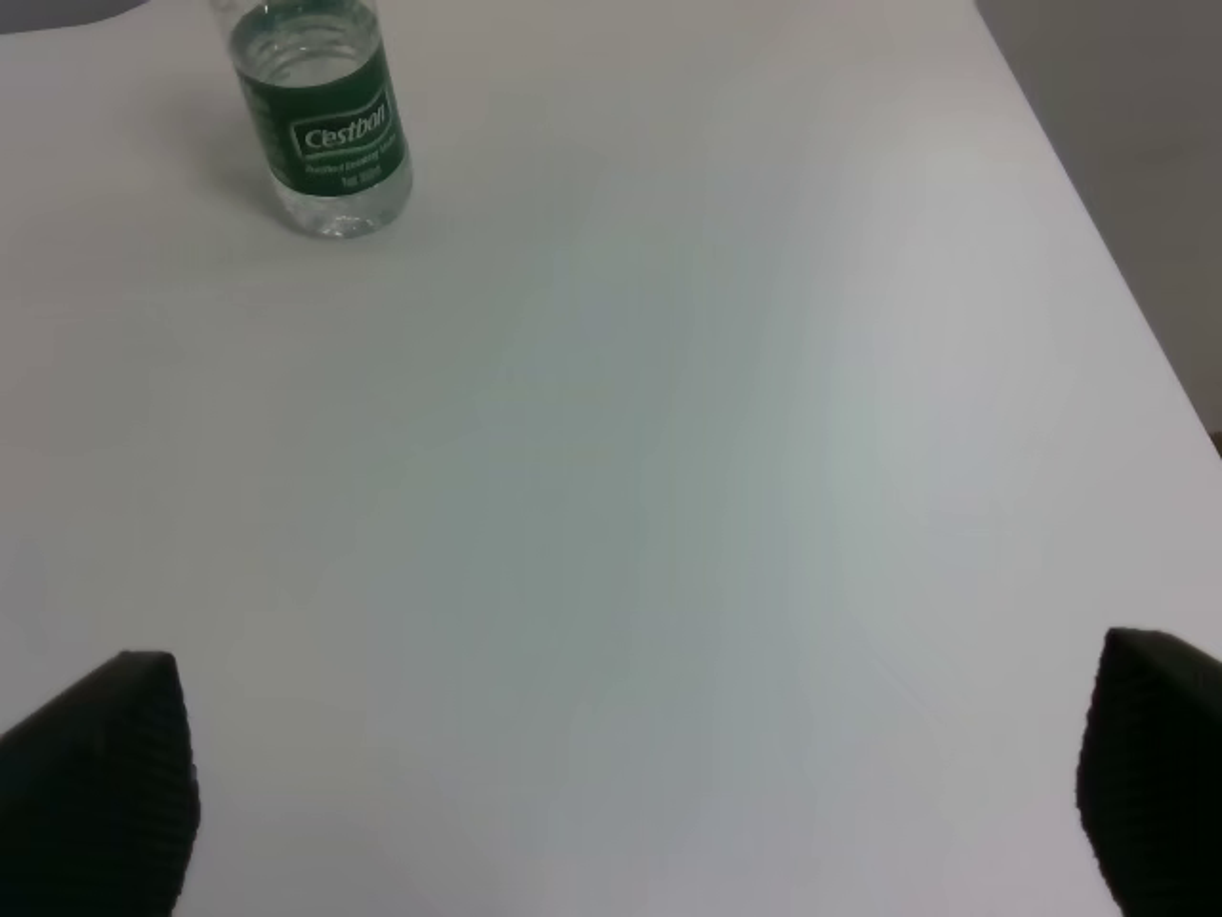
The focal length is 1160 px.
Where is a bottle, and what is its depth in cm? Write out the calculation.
Location: (327, 125)
Endpoints: (254, 128), (391, 82)
Size in the image = √((391 − 254)² + (128 − 82)²) = 145 px
Real size ≈ 5.5 cm
Distance from the camera = focal length × real size ÷ size in the image = 1160 × 5.5 ÷ 145 = 44.0 cm
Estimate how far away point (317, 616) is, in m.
0.375
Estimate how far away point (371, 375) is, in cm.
43.8
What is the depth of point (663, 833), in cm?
33.9
